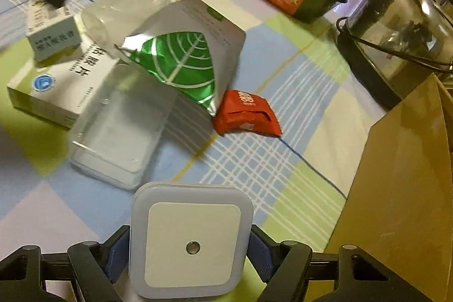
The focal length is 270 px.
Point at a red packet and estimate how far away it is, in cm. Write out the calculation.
Position in the image: (245, 114)
Opposite edges: (246, 132), (248, 92)
Size in pixels = sqrt((248 - 246)**2 + (132 - 92)**2) = 40 px
Actual size ~ 3.8 cm
Distance from the camera = focal length * actual size / size in pixels = 270 * 3.8 / 40 = 25.6 cm
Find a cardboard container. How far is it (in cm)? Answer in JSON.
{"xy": [408, 168], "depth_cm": 16.6}
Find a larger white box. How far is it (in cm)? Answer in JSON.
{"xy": [58, 88], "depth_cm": 18.2}
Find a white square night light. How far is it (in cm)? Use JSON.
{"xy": [191, 241], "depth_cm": 12.0}
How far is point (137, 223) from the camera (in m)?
0.114
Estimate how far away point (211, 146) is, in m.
0.229
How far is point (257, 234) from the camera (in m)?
0.119
